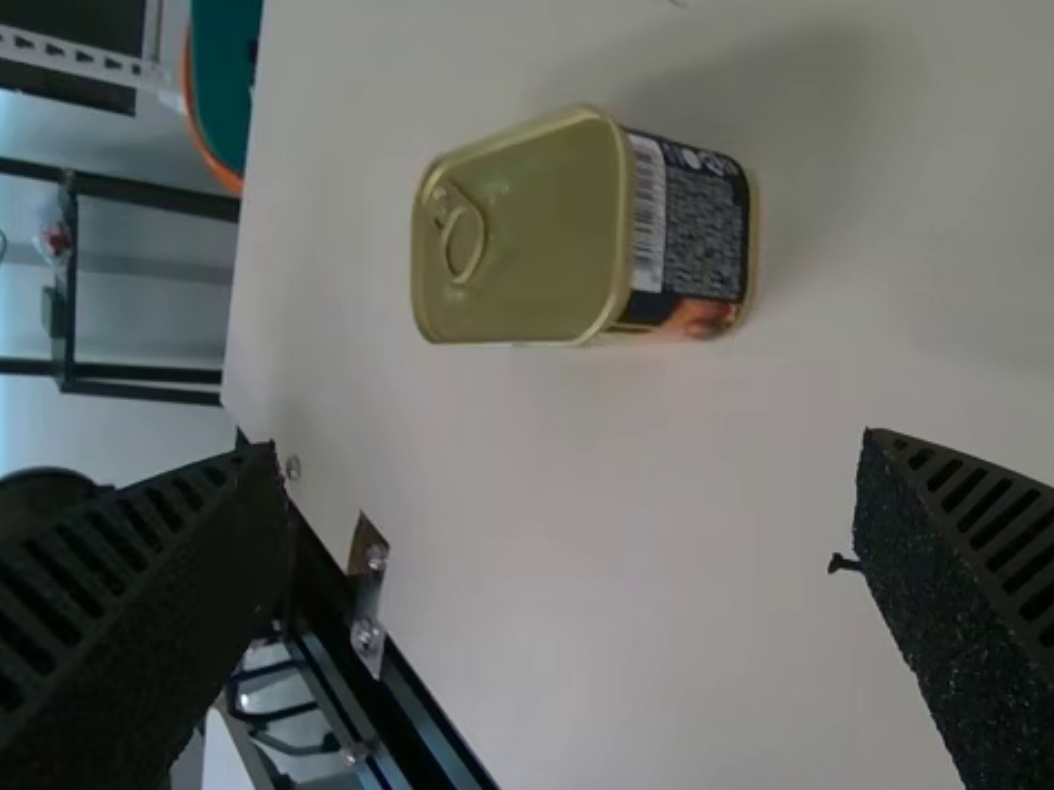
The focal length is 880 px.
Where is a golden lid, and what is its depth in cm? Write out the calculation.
Pixel: (520, 214)
Endpoints: (521, 127), (521, 342)
Apparent size = 342 - 127 = 215 px
Physical size ≈ 5.6 cm
Distance from the camera = focal length * physical size / apparent size = 880 * 5.6 / 215 = 22.9 cm
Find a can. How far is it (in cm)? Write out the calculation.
Pixel: (573, 227)
Endpoints: (584, 105), (584, 342)
Apparent size = 342 - 105 = 237 px
Physical size ≈ 5.7 cm
Distance from the camera = focal length * physical size / apparent size = 880 * 5.7 / 237 = 21.2 cm
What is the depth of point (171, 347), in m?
2.483
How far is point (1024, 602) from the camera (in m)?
0.082
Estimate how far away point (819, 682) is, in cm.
22.1
